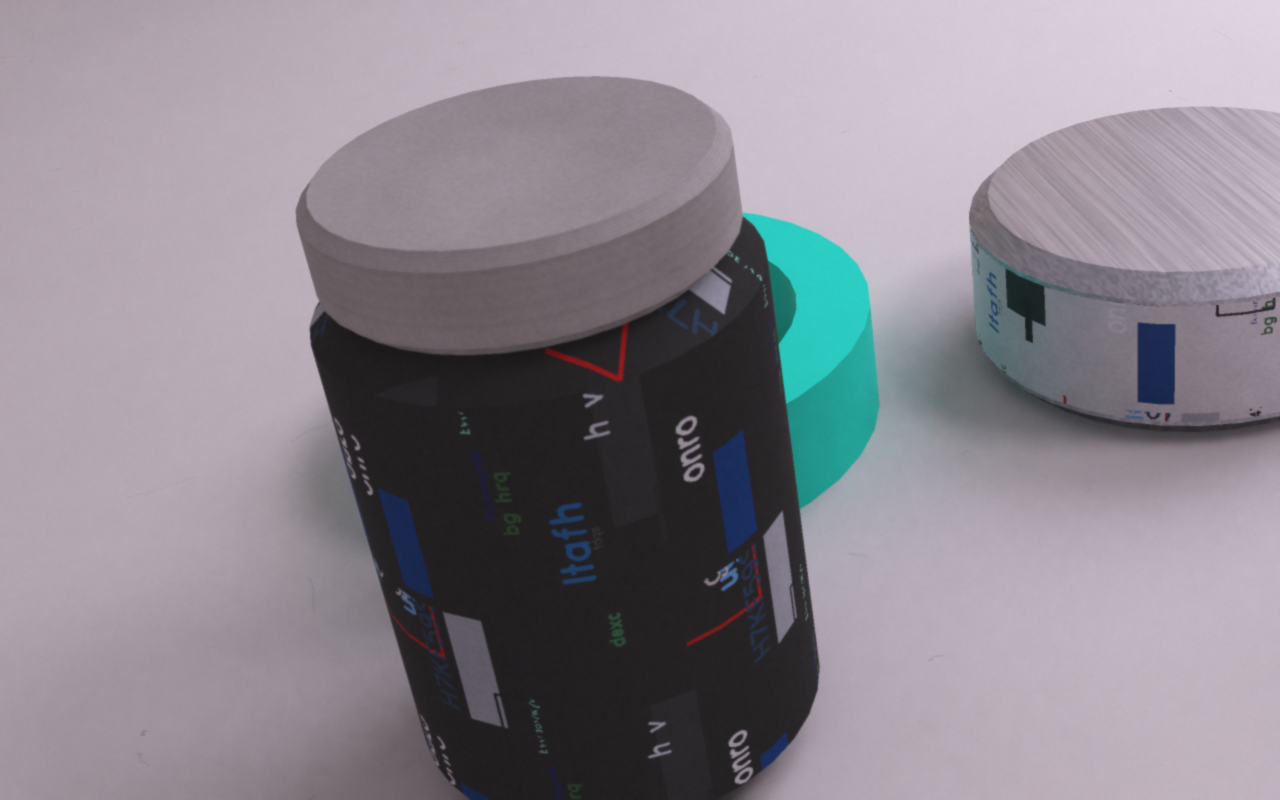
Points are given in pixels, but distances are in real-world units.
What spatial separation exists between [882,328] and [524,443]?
17.8cm

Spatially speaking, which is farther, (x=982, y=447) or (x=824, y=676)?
(x=982, y=447)

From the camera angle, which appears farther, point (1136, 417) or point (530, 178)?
point (1136, 417)

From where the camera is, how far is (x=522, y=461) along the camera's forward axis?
0.718ft

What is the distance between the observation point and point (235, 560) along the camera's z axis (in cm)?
34.0

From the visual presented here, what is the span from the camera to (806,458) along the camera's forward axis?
0.32 metres

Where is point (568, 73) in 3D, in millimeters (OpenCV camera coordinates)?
(-23, -107, 553)

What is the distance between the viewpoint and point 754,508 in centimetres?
23.9

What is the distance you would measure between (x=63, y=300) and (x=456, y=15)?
0.22 meters

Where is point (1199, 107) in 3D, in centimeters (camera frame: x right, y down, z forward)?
(12.2, -6.4, 37.0)

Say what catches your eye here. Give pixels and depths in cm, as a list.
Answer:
- jar [568,437]: 21.7 cm

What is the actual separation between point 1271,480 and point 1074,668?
0.06 m

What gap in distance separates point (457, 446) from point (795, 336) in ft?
0.42

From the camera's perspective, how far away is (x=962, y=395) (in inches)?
13.82

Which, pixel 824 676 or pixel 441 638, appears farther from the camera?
pixel 824 676

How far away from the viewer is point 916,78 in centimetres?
50.3

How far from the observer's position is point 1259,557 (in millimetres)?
292

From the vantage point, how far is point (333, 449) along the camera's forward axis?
371 mm
